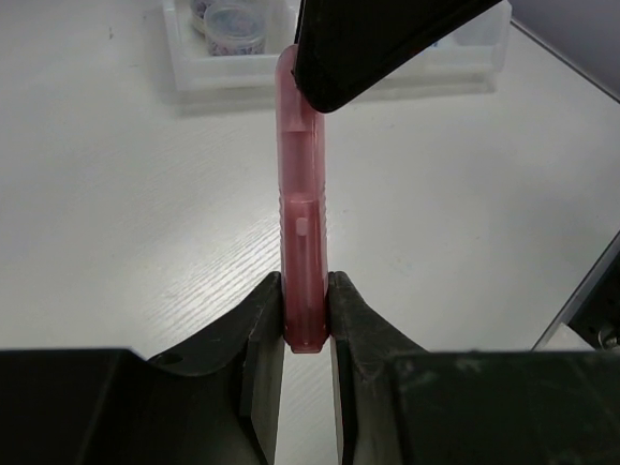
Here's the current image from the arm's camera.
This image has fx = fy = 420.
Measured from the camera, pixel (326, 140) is 417 millimeters away.
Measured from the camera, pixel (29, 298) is 305 millimeters away.
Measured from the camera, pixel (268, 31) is 417 millimeters away.
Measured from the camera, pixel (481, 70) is 469 millimeters away.
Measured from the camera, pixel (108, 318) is 306 millimeters away.
